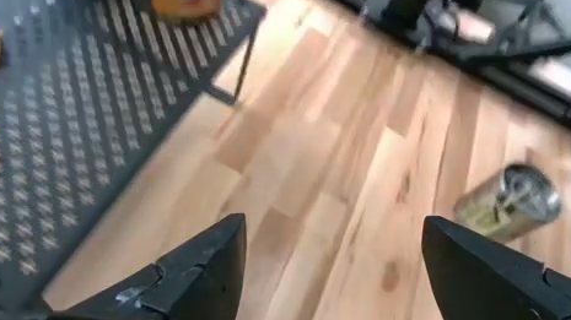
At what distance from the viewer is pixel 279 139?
1.678 feet

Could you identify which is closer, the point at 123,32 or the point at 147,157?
the point at 147,157

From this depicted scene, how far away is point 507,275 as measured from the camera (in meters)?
0.068

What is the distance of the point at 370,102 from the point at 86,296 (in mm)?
443

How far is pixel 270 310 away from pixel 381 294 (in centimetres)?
12.3

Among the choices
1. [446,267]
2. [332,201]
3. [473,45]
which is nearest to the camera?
[446,267]

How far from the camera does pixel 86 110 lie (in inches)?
11.37

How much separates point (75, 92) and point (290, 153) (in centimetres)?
26.6

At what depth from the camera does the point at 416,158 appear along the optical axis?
0.561 meters

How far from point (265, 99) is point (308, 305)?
0.276 meters

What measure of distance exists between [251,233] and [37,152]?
21.5 cm

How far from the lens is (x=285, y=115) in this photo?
0.536 m

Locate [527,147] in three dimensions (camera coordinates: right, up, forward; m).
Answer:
(0.408, 0.021, 0.651)

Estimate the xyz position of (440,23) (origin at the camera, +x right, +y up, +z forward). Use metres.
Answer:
(0.285, 0.250, 0.724)

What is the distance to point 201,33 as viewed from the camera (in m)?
0.359

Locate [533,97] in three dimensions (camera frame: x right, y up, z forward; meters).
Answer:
(0.455, 0.115, 0.709)

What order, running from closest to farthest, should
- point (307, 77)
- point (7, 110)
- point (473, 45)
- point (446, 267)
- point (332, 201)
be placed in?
1. point (446, 267)
2. point (7, 110)
3. point (332, 201)
4. point (307, 77)
5. point (473, 45)

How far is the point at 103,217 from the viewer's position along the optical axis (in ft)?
0.836

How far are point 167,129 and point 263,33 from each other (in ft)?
1.192

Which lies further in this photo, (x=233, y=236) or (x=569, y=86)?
(x=569, y=86)

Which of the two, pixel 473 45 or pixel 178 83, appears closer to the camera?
pixel 178 83

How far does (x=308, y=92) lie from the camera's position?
574 mm

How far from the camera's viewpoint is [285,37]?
0.625m
